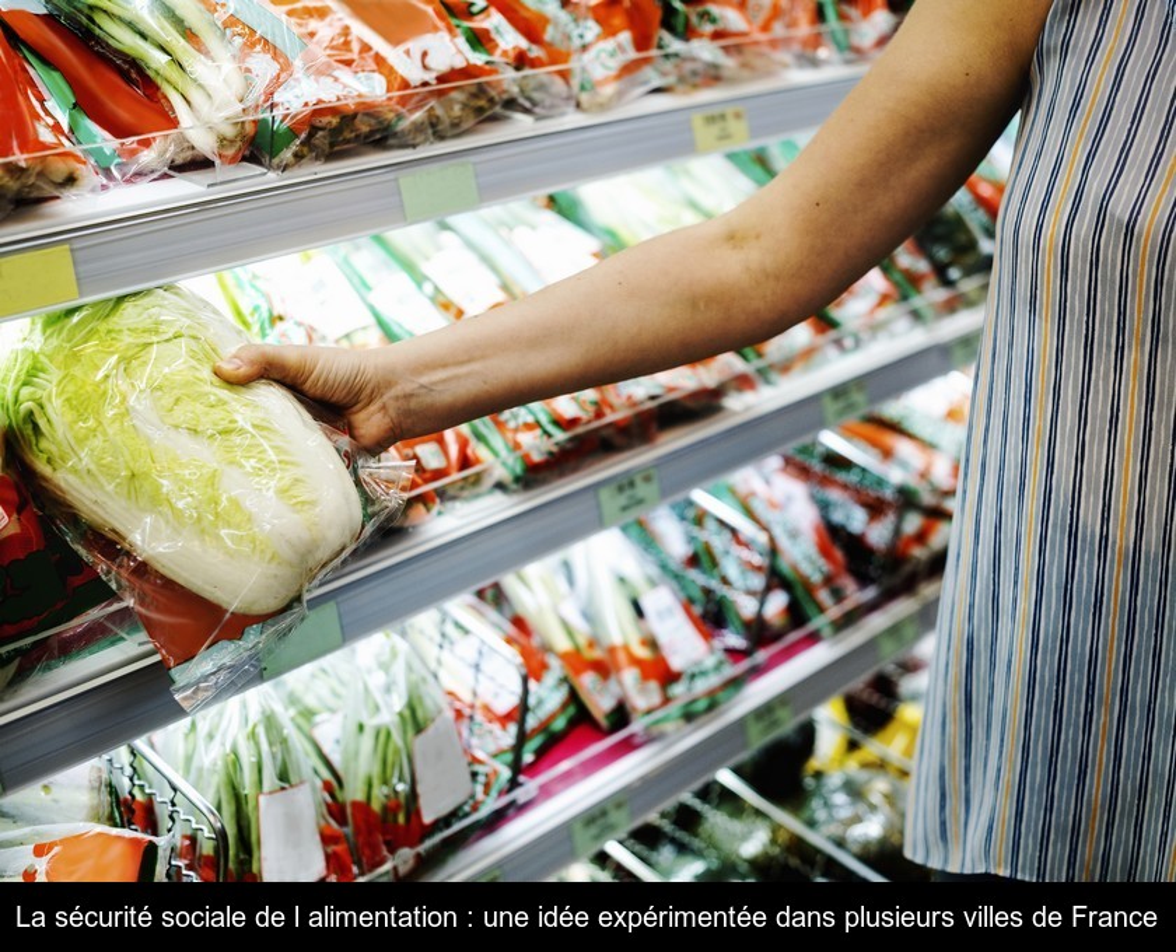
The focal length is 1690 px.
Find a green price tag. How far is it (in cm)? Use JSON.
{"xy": [304, 643], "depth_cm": 148.3}
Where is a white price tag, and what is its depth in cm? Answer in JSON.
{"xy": [440, 769], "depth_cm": 168.3}
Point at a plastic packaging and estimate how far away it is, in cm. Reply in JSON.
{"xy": [261, 790], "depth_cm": 159.5}
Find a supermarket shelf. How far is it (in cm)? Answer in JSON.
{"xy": [688, 752], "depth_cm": 187.0}
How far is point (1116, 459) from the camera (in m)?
1.374
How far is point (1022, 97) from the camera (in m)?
1.437
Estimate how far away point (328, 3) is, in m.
1.526
